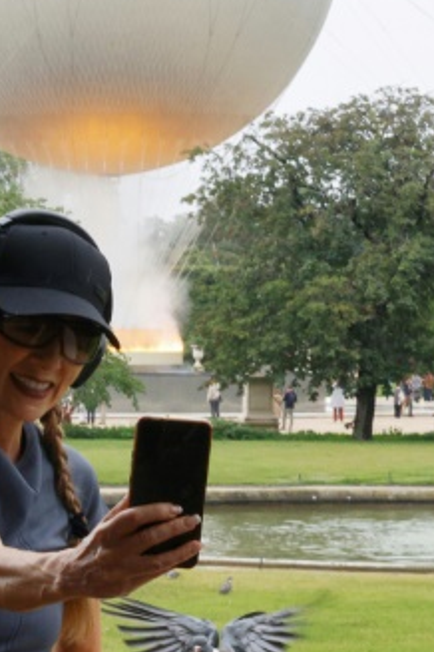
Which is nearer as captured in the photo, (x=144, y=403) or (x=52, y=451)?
(x=52, y=451)

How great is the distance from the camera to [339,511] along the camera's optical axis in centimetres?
2374

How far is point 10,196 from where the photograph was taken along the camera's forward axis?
40.4m

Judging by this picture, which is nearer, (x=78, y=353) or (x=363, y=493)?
(x=78, y=353)

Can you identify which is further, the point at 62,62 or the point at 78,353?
the point at 62,62

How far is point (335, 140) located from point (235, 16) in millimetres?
14114

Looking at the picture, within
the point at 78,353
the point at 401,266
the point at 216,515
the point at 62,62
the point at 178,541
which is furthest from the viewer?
the point at 62,62

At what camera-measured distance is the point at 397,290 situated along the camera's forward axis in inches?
1814

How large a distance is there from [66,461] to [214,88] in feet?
198

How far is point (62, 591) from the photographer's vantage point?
2.53 meters

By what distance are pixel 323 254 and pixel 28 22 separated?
15.6 m

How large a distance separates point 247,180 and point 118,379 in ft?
29.1

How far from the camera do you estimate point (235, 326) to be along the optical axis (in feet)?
155

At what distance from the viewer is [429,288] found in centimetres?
4696

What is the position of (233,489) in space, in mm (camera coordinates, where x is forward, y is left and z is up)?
(24861, -194, -1869)

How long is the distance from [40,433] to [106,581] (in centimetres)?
67

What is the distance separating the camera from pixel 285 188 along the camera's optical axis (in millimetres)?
48021

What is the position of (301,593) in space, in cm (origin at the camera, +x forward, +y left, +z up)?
(1429, -56, -176)

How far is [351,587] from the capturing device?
48.8 feet

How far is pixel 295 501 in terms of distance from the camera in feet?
81.4

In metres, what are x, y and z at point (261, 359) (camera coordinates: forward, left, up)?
(47.55, -0.98, -0.74)

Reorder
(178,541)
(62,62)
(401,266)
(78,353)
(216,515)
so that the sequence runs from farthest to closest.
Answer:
1. (62,62)
2. (401,266)
3. (216,515)
4. (78,353)
5. (178,541)

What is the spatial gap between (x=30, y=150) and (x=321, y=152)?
20.7m
